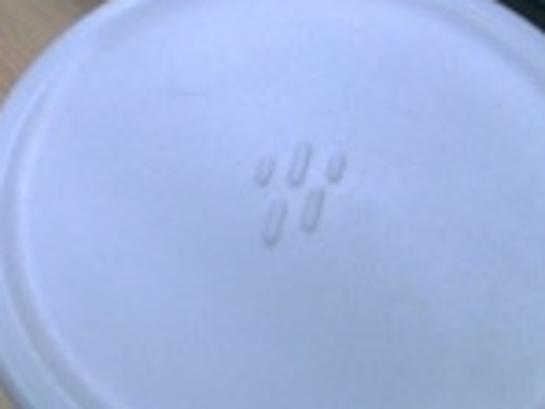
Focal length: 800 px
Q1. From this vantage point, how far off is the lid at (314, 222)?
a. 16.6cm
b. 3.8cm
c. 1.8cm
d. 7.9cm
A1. d

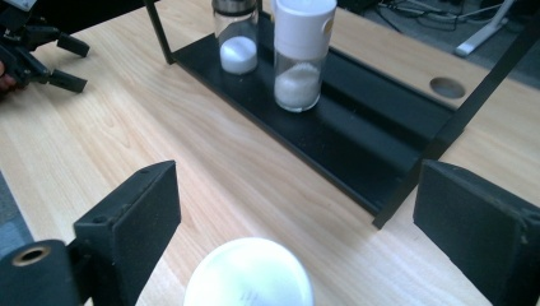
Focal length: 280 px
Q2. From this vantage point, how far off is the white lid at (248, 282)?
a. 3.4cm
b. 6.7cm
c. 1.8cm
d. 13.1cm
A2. d

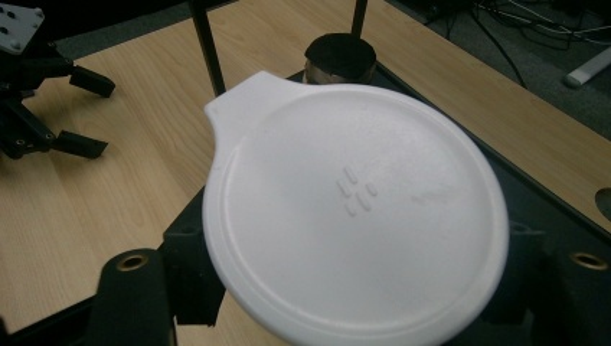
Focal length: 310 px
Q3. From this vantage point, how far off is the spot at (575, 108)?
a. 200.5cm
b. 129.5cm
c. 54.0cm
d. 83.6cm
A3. b

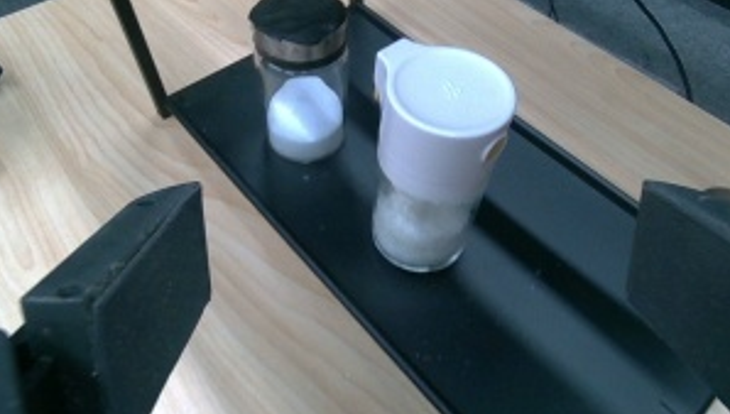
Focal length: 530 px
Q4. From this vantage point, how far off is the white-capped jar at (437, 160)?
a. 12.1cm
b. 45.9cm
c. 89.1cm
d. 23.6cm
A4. d

